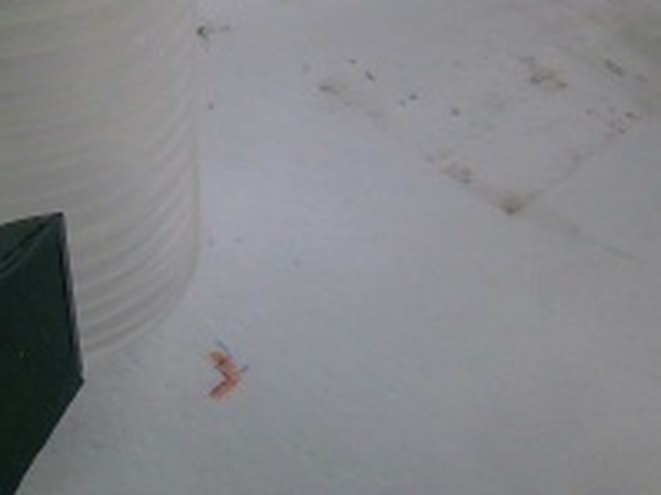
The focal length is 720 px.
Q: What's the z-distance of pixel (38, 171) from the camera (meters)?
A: 0.112 meters.
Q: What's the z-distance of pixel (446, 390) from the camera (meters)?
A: 0.148 meters.
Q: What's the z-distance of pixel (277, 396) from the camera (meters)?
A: 0.142 meters.
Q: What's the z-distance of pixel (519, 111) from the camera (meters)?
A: 0.230 meters.
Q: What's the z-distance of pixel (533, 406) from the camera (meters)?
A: 0.148 meters.
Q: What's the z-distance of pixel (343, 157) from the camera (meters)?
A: 0.200 meters.
